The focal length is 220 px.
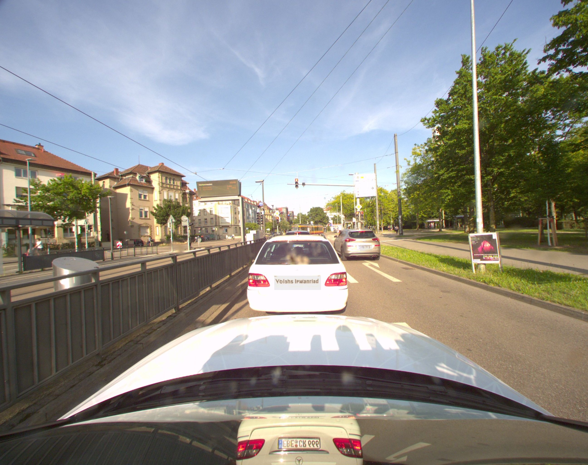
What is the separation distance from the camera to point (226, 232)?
76.1 metres

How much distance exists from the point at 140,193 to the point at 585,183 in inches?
2277

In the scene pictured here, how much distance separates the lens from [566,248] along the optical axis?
9.98 m

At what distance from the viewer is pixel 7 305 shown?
5642mm

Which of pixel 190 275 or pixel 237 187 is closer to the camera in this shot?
pixel 190 275

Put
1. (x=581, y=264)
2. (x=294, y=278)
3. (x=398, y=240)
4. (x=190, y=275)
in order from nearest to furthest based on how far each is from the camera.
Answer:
(x=294, y=278), (x=190, y=275), (x=581, y=264), (x=398, y=240)

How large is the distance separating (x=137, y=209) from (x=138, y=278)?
52.5m

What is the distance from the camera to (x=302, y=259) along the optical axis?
3566 millimetres

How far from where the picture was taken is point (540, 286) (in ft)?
15.7

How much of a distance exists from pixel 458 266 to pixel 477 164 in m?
3.40

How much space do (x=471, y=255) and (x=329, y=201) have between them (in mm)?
65683

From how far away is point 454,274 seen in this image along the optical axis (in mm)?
6762

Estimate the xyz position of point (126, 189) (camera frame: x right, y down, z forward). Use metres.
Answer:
(-34.27, -8.16, 44.06)

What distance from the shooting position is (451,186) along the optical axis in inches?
638

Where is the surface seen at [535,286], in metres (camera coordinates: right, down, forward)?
(5.33, 1.22, 4.93)

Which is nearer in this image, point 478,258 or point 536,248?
point 478,258

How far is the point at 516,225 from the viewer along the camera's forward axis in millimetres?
46039

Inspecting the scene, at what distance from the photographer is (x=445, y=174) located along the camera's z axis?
14.4m

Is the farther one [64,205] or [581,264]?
[64,205]

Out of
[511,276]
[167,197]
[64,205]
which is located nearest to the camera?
[511,276]

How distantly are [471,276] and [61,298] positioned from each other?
38.2ft

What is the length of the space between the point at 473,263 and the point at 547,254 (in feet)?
15.6

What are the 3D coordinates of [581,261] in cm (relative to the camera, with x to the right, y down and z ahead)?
(880, 93, 683)
